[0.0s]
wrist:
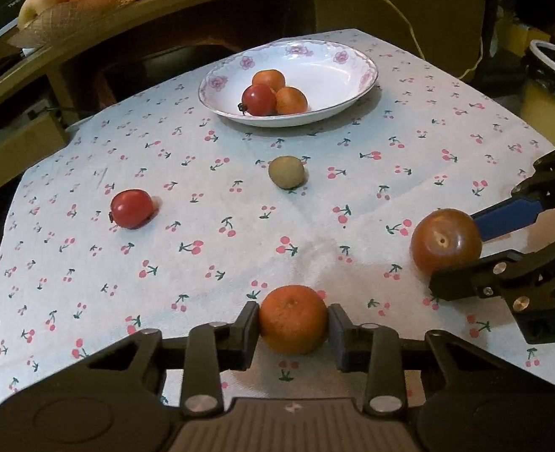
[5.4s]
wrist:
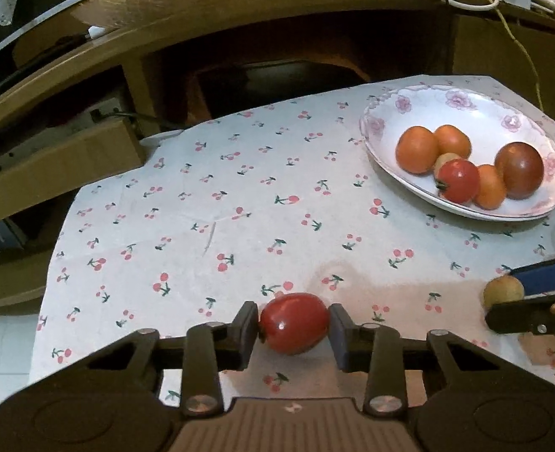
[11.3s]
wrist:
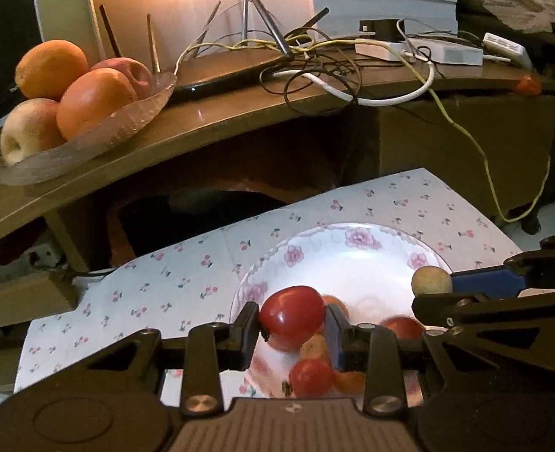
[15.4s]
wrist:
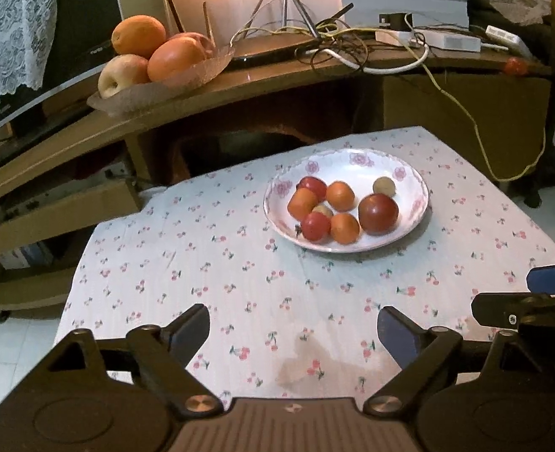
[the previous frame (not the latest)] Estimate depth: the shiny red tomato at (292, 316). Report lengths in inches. about 5.6 in
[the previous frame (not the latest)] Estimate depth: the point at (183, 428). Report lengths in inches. about 1.9 in
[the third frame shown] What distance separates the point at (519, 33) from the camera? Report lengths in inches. about 16.3 in
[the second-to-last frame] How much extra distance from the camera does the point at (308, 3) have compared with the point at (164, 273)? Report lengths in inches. about 8.6 in
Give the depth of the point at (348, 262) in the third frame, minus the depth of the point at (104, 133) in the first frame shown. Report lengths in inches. -2.5 in
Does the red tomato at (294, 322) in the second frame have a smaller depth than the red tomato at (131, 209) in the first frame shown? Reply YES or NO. YES
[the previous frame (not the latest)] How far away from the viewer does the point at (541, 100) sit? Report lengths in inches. about 14.7 in
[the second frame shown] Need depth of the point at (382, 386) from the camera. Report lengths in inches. about 2.5 in
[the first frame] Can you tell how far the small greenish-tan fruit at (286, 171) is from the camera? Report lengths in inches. about 8.9 in
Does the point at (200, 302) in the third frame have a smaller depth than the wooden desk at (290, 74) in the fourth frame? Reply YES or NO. YES
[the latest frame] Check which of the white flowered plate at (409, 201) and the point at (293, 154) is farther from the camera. the point at (293, 154)
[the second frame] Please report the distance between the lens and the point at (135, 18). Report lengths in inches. about 9.0 in
